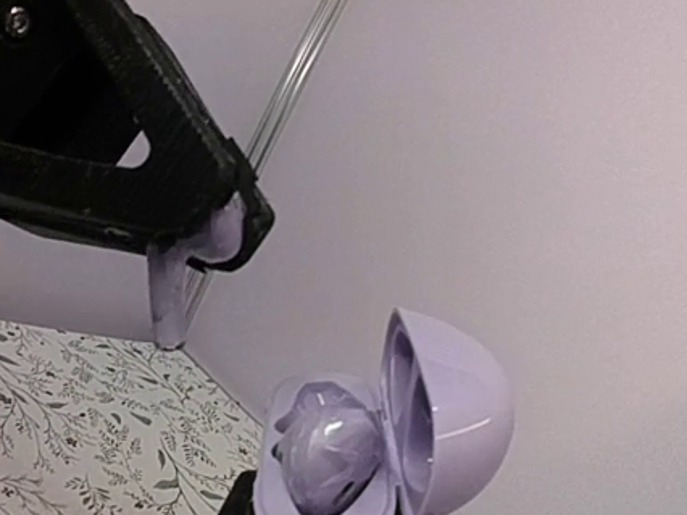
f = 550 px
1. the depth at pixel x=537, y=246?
I'd estimate 666 millimetres.
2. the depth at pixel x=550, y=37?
I'd estimate 704 millimetres.
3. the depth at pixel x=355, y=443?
I'd estimate 71 millimetres.
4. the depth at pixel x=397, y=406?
I'd estimate 84 millimetres.
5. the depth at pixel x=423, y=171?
I'd estimate 781 millimetres.
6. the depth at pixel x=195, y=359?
I'd estimate 959 millimetres.
